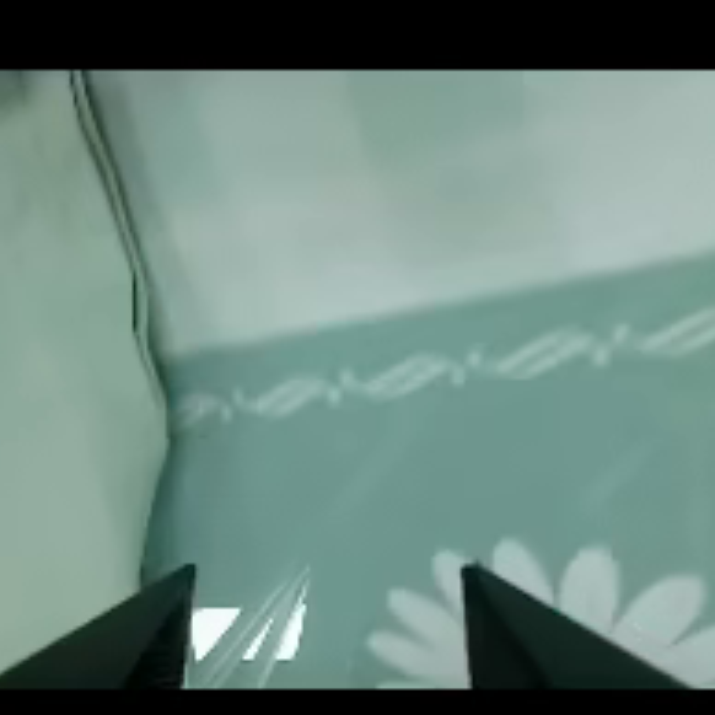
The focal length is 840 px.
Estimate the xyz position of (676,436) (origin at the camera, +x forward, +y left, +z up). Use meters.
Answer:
(0.219, -0.081, -0.020)

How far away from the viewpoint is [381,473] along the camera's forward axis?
0.242 m

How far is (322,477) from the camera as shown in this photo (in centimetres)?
24.9

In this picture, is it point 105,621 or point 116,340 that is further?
point 116,340

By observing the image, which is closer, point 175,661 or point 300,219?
point 175,661

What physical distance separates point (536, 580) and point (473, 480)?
3.4 centimetres

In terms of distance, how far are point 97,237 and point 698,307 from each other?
169 mm

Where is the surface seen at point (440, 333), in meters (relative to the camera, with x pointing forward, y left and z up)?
(0.228, -0.022, 0.006)

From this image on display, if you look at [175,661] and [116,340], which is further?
[116,340]

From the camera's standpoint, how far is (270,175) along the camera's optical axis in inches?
9.14

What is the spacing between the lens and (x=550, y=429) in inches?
8.80

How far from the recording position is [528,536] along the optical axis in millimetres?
232

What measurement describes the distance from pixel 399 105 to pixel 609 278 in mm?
67

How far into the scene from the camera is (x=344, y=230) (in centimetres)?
23.0

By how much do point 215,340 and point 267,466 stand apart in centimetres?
4.1

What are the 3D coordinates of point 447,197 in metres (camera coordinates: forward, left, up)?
(0.219, -0.023, 0.040)

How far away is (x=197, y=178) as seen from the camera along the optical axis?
9.43 inches

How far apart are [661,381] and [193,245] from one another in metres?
0.133

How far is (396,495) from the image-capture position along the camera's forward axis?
0.242 metres

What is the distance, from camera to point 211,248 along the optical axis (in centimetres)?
24.4

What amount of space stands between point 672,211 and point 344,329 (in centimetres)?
8.7
